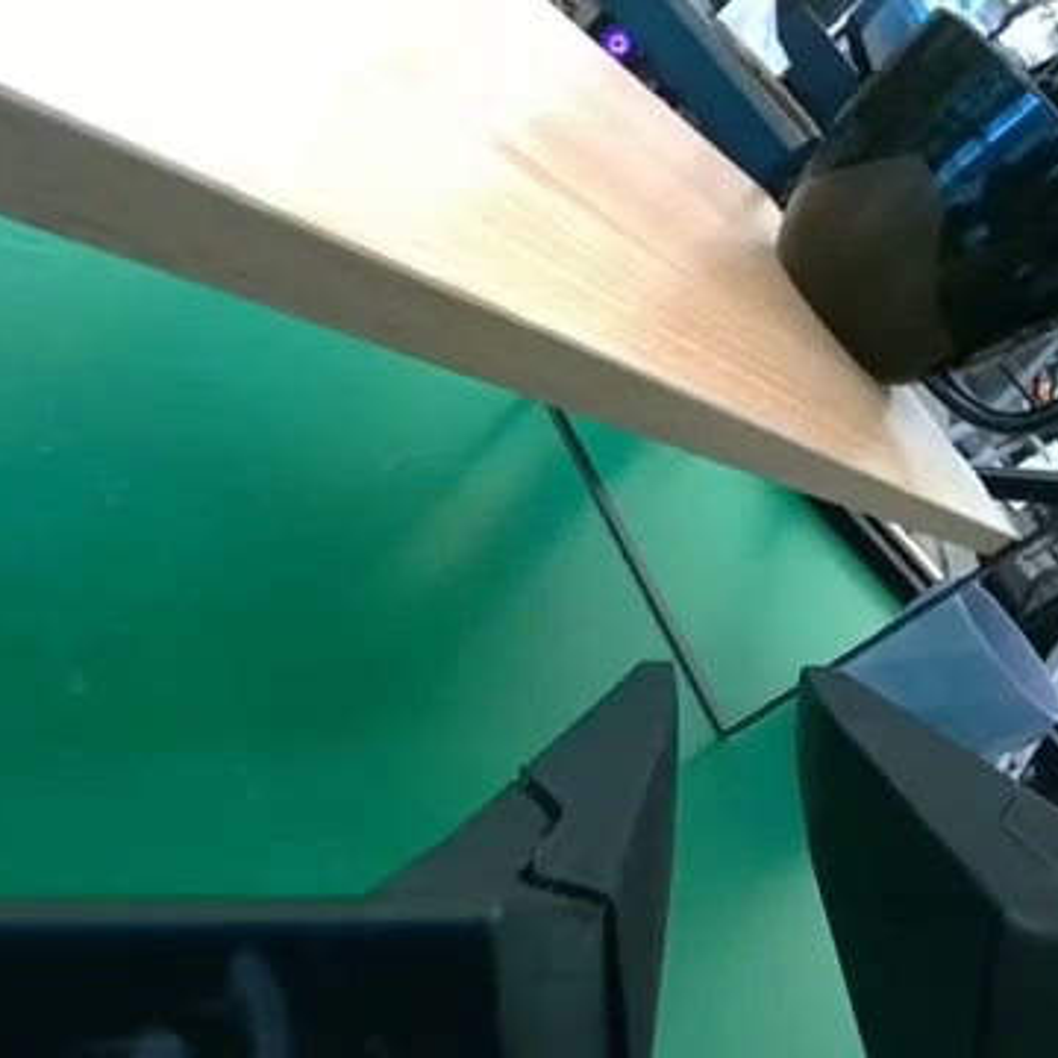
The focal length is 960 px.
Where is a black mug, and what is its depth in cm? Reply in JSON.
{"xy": [956, 230], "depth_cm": 28.7}
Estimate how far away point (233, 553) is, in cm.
26.1
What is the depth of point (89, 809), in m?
0.190
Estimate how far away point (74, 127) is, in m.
0.076
